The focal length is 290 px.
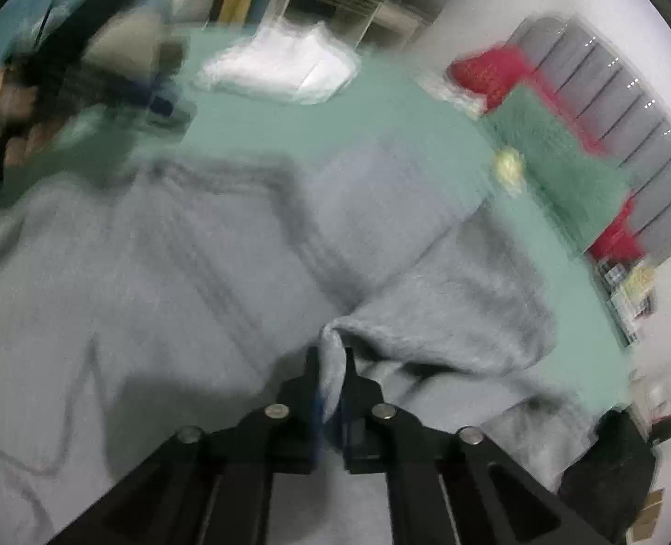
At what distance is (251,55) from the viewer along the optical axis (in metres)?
0.393

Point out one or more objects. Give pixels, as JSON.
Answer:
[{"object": "grey garment", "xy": [175, 285]}]

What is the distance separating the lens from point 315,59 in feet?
1.229

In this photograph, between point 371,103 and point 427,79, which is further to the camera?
point 427,79

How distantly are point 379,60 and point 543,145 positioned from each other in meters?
0.678

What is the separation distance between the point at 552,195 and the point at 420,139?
0.536 meters

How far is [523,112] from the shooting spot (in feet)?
2.562

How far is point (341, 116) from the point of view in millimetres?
455

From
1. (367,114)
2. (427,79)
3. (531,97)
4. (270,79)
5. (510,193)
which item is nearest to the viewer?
(270,79)

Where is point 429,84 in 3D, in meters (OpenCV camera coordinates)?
(0.388, -0.767, 0.932)

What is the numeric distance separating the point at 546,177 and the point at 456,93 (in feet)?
1.891

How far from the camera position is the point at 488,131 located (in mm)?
855

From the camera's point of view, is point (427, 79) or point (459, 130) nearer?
point (459, 130)

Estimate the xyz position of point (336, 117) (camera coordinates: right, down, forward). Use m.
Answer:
(0.003, -0.269, 0.443)

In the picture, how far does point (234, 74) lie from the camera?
36.4 cm

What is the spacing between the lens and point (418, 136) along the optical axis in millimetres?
547

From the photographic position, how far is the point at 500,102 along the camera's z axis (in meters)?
0.885

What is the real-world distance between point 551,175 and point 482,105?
0.465 m
